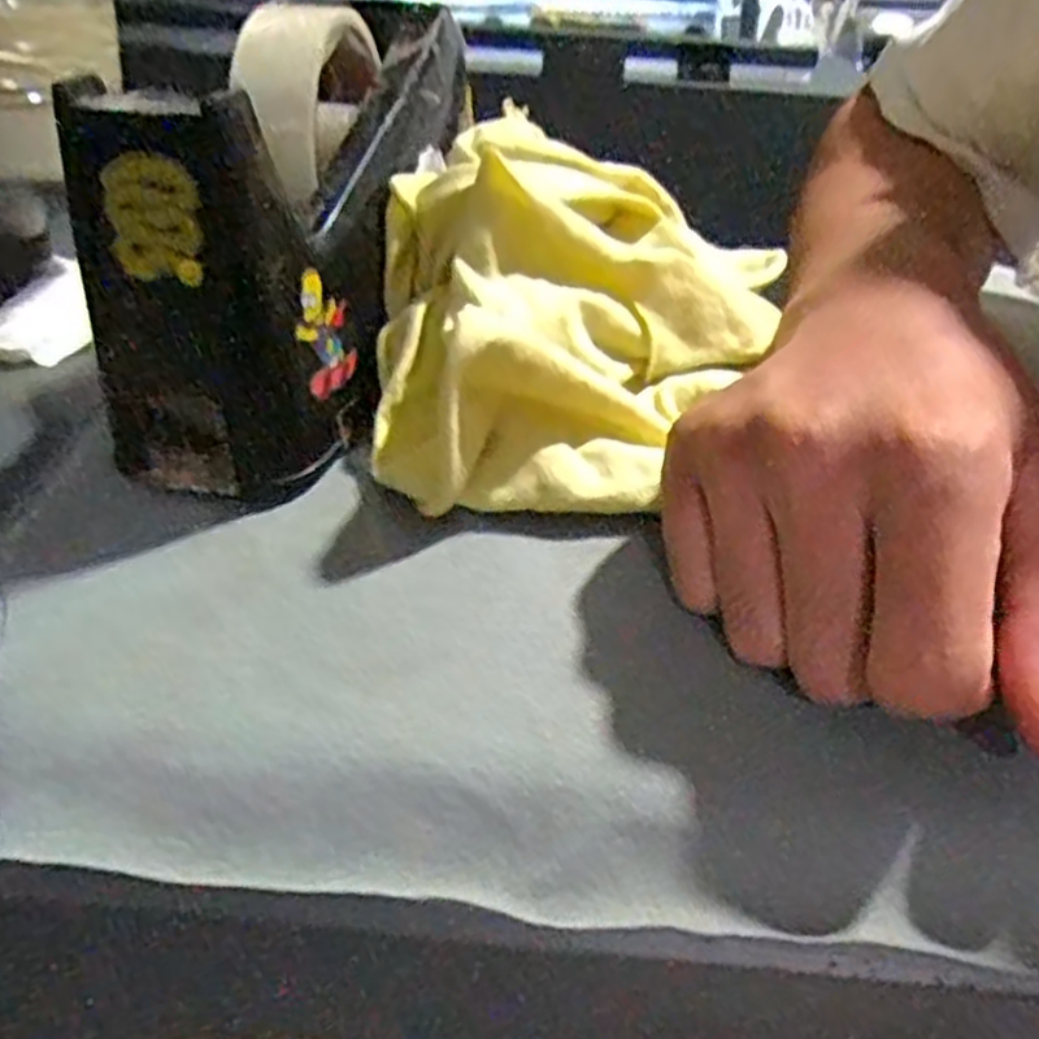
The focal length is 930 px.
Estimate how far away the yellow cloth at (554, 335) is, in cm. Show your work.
Edge pixels: (386, 309), (779, 309)
Physical span ≈ 12.1 cm
Apparent span = 779 − 386 = 393 px
Depth = focal length × physical span / apparent span = 930 × 12.1 / 393 = 28.6 cm
